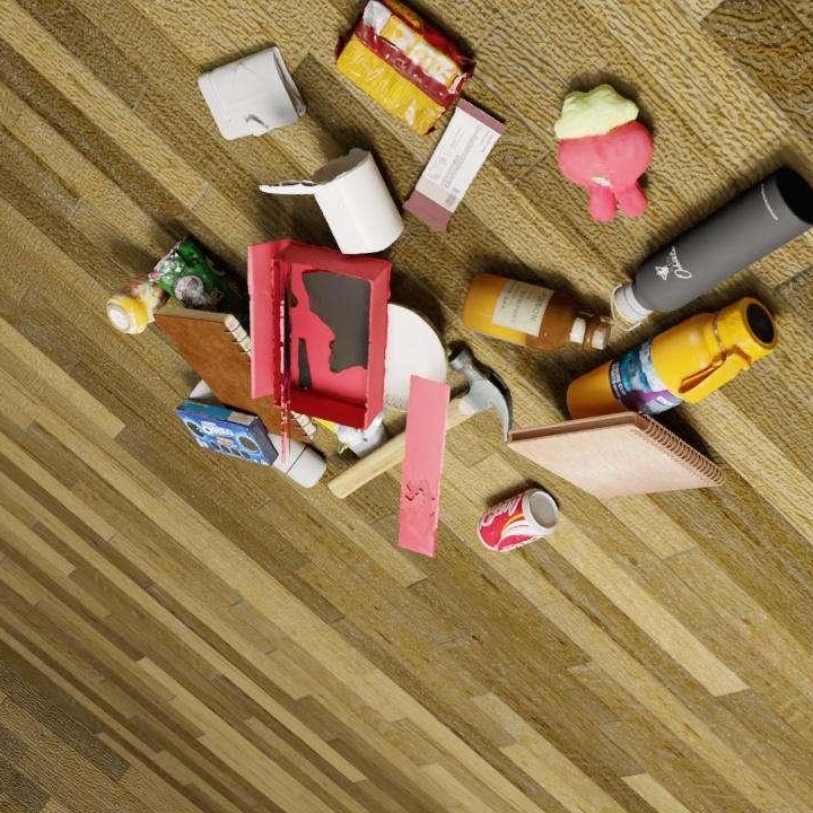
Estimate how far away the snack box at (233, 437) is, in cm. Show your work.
Edge pixels: (180, 419), (274, 445)
True size ≈ 13.8 cm
Size in pixels = √((274 − 180)² + (445 − 419)²) = 98 px
Focal length ≈ 1040 px
Distance = focal length × true size / size in pixels = 1040 × 13.8 / 98 = 146.4 cm
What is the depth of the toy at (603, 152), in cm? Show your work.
Edge pixels: (603, 83), (603, 221)
True size ≈ 13.2 cm
Size in pixels = 221 − 83 = 138 px
Distance = focal length × true size / size in pixels = 1040 × 13.2 / 138 = 99.5 cm
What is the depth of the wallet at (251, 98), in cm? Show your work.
Edge pixels: (211, 114), (294, 80)
True size ≈ 9.9 cm
Size in pixels = √((294 − 211)² + (114 − 80)²) = 90 px
Distance = focal length × true size / size in pixels = 1040 × 9.9 / 90 = 114.4 cm
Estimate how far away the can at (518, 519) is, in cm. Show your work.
Edge pixels: (478, 537), (556, 503)
True size ≈ 11.3 cm
Size in pixels = √((556 − 478)² + (537 − 503)²) = 85 px
Distance = focal length × true size / size in pixels = 1040 × 11.3 / 85 = 138.3 cm
